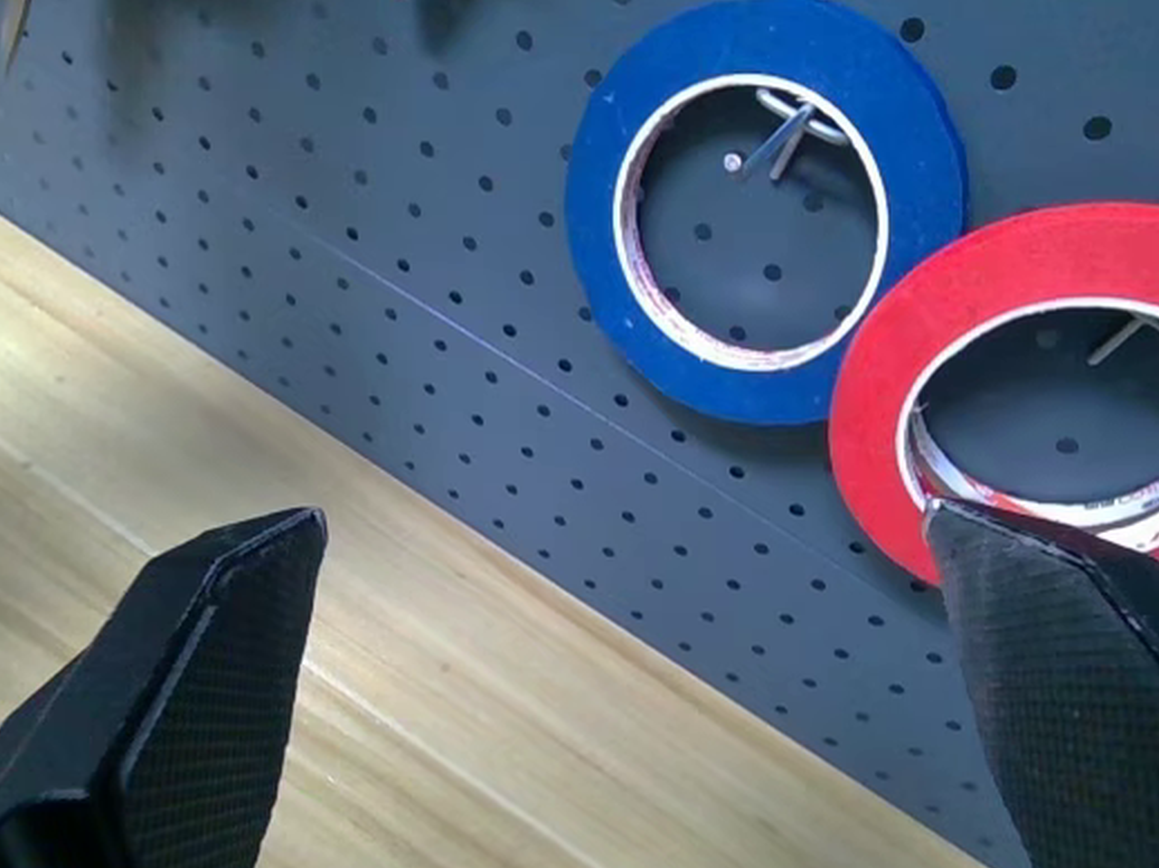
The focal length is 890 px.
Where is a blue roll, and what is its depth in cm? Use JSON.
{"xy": [795, 48], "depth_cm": 19.4}
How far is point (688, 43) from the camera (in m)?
0.207
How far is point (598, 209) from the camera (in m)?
0.247
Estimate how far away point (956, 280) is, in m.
0.190
